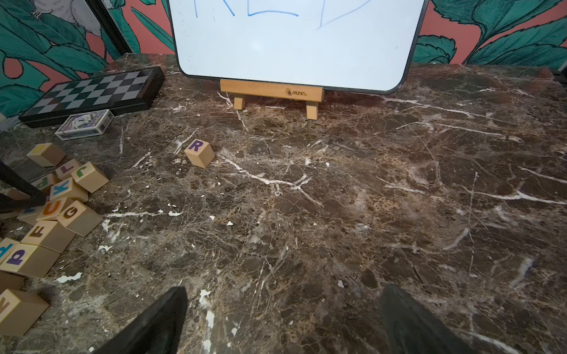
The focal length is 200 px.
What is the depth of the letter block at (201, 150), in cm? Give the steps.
Actual size ≈ 4.1 cm
Endpoints: (191, 162), (209, 143)
Size in the image = √((209 − 191)² + (162 − 143)²) = 26 px
Depth = focal length × actual size ÷ size in the image = 200 × 4.1 ÷ 26 = 31.5 cm
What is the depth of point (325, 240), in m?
0.238
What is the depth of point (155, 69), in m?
0.499
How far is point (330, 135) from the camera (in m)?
0.340
